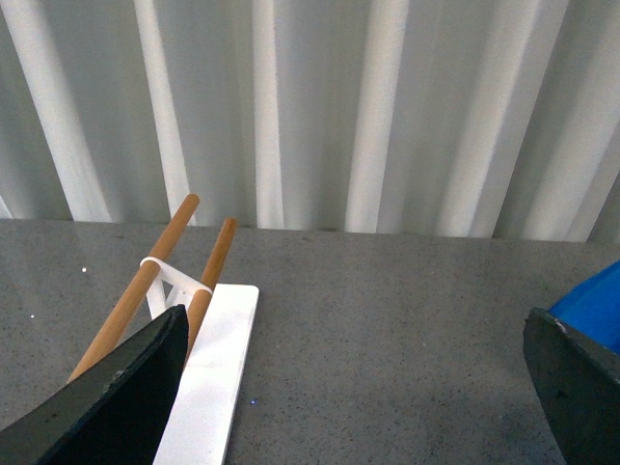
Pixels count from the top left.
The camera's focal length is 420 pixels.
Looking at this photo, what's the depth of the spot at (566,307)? approx. 0.365 m
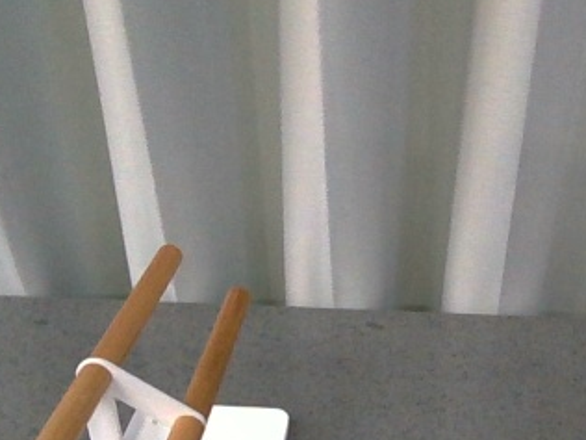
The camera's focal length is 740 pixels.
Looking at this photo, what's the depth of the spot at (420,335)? approx. 0.632 m
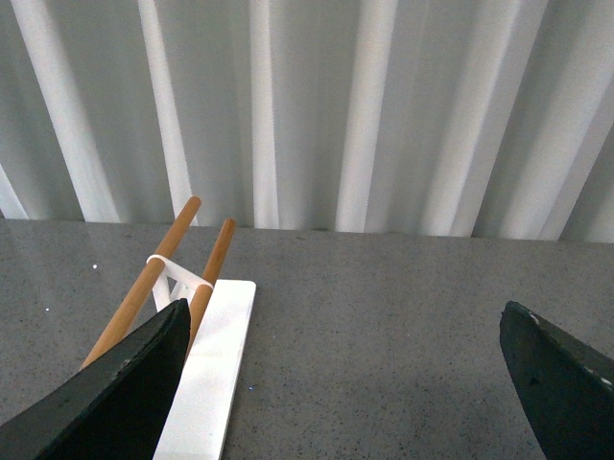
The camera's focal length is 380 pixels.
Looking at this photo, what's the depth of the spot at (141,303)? approx. 0.303 m
